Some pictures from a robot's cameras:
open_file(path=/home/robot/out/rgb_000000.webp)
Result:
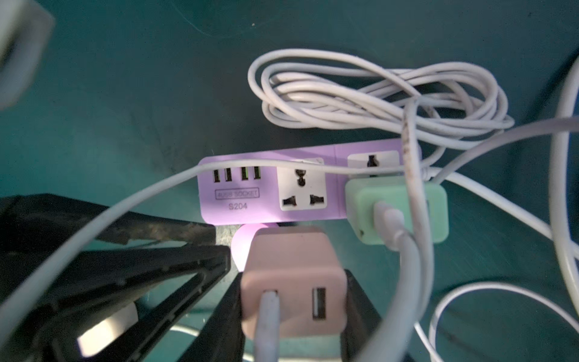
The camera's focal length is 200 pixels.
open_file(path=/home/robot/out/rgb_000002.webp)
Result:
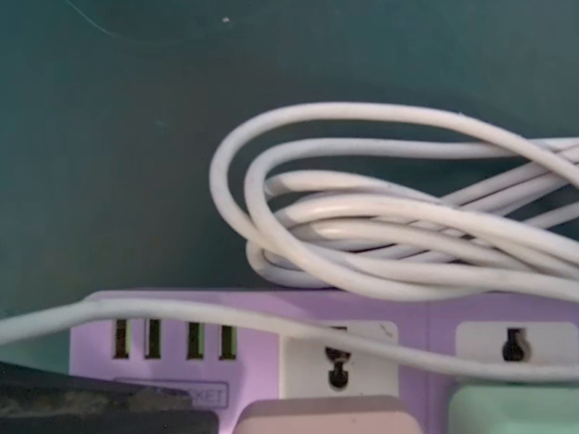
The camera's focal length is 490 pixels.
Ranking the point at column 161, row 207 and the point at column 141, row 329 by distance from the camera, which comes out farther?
the point at column 161, row 207

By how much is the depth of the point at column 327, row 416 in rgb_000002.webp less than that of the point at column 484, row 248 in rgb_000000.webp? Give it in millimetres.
54 mm

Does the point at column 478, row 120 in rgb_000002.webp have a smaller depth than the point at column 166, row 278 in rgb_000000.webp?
no

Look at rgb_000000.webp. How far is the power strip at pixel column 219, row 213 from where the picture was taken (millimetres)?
about 151 mm

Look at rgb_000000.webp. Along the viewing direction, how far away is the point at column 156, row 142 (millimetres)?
about 190 mm

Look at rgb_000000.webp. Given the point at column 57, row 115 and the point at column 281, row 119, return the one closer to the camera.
the point at column 281, row 119

